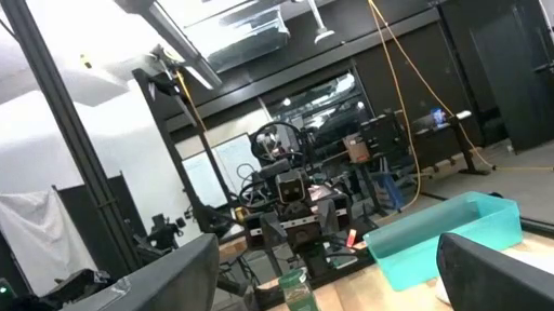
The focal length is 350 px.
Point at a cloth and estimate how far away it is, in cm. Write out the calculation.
Location: (29, 214)
Opposite edges: (9, 246), (68, 215)
Apparent size = √((68 − 9)² + (246 − 215)²) = 67 px
Actual size ≈ 52.0 cm
Distance from the camera = focal length × actual size ÷ apparent size = 350 × 52.0 ÷ 67 = 271.6 cm
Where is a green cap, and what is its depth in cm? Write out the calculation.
Location: (294, 279)
Opposite edges: (279, 285), (305, 272)
Apparent size = √((305 − 279)² + (285 − 272)²) = 29 px
Actual size ≈ 4.7 cm
Distance from the camera = focal length × actual size ÷ apparent size = 350 × 4.7 ÷ 29 = 56.7 cm
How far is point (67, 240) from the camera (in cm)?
281.1
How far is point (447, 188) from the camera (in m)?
4.583
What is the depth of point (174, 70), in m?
3.737
